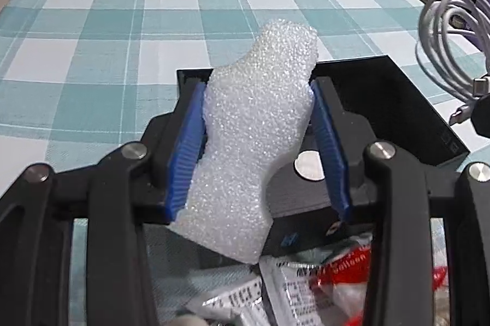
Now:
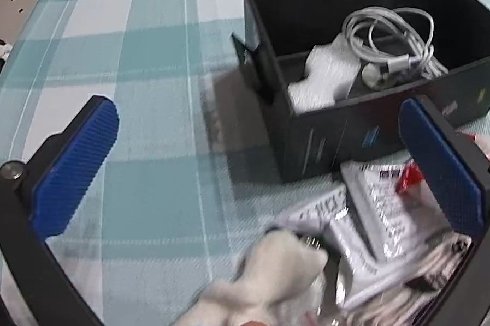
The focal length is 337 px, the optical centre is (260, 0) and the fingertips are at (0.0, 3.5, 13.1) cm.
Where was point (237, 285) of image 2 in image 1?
out of view
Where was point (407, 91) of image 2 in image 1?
[327, 209]
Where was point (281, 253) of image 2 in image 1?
out of view
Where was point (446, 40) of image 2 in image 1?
[388, 130]
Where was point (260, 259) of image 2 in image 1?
out of view
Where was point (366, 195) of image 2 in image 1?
[280, 291]
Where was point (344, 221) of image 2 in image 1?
[257, 309]
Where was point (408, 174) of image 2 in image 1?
[324, 274]
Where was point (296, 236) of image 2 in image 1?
[206, 322]
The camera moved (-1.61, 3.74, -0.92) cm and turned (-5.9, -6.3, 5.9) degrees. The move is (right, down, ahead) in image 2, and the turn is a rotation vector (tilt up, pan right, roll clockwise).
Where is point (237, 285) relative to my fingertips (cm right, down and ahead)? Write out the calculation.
Same point in image 1: out of view, so can't triangulate
Estimated depth: about 11.7 cm
Right of the camera: about -1.1 cm
Down from the camera: about 13.6 cm
Offset = (right, down, depth) - fingertips = (-1.1, 13.6, 11.7) - (0.0, 3.5, 13.1) = (-1.1, 10.1, -1.4) cm
Would closing now pinch that exact spot? no
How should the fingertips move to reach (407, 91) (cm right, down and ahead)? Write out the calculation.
Same point in image 1: (327, 209)
Lens distortion: too large to triangulate
Estimated depth: about 15.7 cm
Right of the camera: about 7.6 cm
Down from the camera: about 4.7 cm
Offset = (right, down, depth) - fingertips = (7.6, 4.7, 15.7) - (0.0, 3.5, 13.1) = (7.6, 1.2, 2.6) cm
Would closing now pinch that exact spot? no
